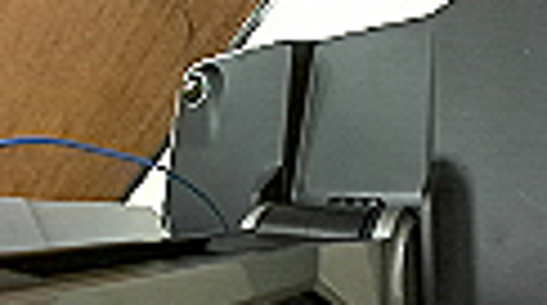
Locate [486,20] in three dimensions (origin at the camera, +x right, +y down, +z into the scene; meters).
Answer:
(0.224, -0.140, 0.413)

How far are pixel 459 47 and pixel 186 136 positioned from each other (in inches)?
16.28

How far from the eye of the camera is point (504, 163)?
0.377m

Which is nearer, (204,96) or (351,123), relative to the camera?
(351,123)

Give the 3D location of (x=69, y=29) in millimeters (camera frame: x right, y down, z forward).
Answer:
(-592, -360, 1219)

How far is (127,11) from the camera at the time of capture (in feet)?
3.709

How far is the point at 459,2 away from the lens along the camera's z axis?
17.04 inches

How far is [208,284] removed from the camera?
0.201 m

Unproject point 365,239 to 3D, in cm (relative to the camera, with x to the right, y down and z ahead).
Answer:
(7.4, 7.0, 32.1)

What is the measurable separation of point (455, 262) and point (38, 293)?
33.6 cm

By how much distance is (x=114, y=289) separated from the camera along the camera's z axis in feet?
0.548

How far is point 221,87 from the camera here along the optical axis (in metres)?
0.624

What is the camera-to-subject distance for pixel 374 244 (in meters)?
0.315

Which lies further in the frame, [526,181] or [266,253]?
[526,181]

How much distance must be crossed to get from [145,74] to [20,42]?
19.42 inches

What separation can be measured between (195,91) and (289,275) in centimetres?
44.4

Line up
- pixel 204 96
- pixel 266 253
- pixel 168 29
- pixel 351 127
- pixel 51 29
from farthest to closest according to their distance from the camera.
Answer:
pixel 51 29 > pixel 168 29 > pixel 204 96 > pixel 351 127 > pixel 266 253

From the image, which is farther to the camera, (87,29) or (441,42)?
(87,29)

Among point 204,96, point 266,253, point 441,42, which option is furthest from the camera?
point 204,96

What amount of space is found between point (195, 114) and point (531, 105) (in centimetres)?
45.8

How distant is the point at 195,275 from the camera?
19.6cm

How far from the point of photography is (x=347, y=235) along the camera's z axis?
13.79 inches

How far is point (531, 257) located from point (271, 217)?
0.246 meters
